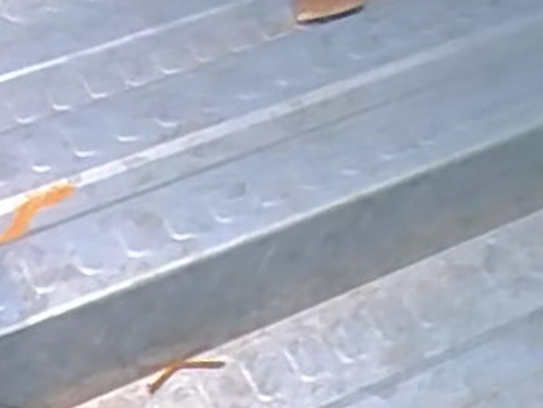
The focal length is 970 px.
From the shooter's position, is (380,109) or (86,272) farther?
(380,109)

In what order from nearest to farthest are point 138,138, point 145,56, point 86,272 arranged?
point 86,272 → point 138,138 → point 145,56

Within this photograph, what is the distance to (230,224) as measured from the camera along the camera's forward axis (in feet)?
1.697

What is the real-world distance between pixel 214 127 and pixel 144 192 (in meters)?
0.061

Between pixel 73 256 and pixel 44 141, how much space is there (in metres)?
0.079

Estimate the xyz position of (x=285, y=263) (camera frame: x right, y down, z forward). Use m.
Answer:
(0.008, 0.033, 0.533)

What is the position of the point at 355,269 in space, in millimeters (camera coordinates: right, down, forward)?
(47, 37, 552)

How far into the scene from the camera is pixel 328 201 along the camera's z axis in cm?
53.2

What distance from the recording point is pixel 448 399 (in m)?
0.525

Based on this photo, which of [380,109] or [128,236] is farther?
[380,109]

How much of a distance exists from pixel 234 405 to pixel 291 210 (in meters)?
0.109

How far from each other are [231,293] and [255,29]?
0.727ft

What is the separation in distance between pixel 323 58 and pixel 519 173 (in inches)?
5.29

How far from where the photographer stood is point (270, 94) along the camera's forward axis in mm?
574

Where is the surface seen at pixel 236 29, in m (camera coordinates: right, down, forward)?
(-0.025, -0.121, 0.669)

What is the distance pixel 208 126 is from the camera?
1.829 feet

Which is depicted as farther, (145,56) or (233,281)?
(145,56)

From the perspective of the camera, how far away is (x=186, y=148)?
54.9 cm

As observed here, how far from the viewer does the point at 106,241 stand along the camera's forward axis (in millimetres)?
509

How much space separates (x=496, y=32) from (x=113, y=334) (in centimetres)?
30.8

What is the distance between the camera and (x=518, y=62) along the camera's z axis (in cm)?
60.6

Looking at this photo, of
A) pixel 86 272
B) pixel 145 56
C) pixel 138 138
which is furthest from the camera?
pixel 145 56

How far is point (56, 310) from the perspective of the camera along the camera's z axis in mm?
484
